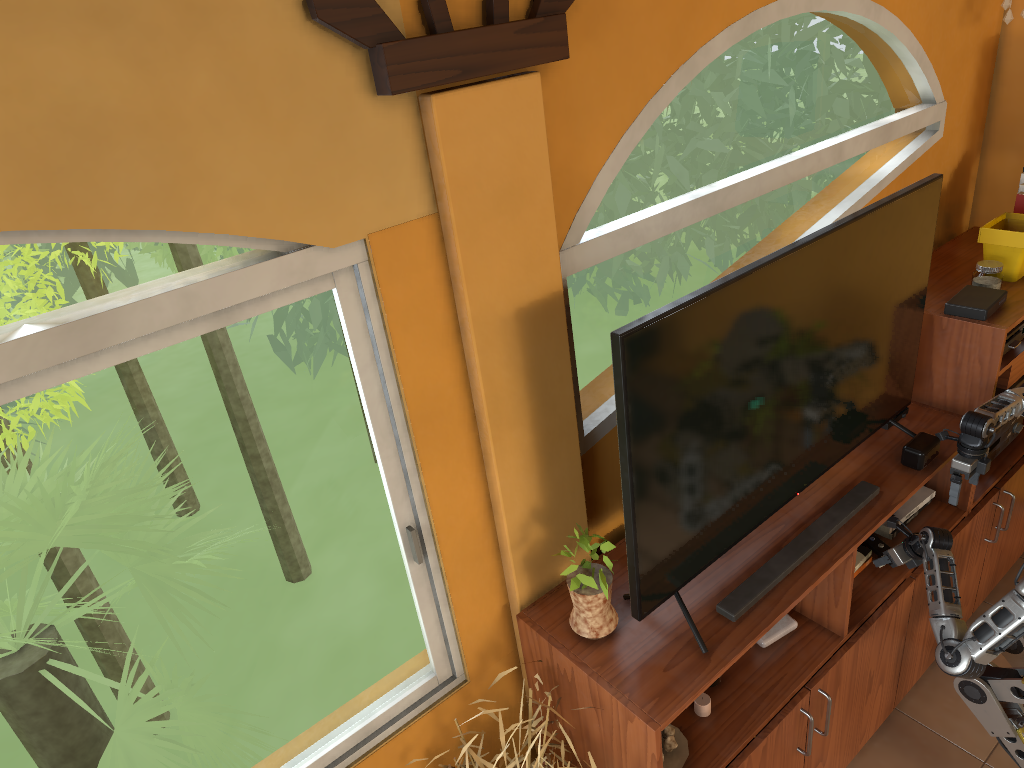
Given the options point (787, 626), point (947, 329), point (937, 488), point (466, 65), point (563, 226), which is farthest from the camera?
point (937, 488)

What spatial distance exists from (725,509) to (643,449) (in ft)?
1.242

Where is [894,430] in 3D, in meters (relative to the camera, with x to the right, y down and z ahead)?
(1.128, 0.137, 2.129)

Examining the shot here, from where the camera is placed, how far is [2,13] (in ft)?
2.792

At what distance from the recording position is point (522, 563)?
1.661m

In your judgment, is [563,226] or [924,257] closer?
[563,226]

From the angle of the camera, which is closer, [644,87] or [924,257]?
[644,87]

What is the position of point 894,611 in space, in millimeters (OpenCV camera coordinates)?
(1068, 635, 2016)

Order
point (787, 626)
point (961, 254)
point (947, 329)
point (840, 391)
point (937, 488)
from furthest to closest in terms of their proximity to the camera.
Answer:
point (961, 254), point (937, 488), point (947, 329), point (787, 626), point (840, 391)

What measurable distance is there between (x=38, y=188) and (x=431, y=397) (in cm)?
71.8

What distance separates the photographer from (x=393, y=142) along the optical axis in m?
1.208

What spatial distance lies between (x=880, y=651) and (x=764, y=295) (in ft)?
4.036

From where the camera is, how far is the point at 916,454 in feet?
6.324

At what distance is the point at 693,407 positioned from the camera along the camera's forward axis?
1.407m

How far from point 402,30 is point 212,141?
0.359 m

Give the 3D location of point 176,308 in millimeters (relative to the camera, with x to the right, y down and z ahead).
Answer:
(-500, -112, 1075)

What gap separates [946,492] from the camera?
7.447ft

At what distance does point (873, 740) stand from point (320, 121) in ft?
7.920

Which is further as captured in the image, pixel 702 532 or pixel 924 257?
pixel 924 257

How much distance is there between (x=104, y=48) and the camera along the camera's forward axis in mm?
923

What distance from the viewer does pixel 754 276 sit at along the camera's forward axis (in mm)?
1406

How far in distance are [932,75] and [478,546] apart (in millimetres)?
2051

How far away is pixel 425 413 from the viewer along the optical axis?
1413 mm
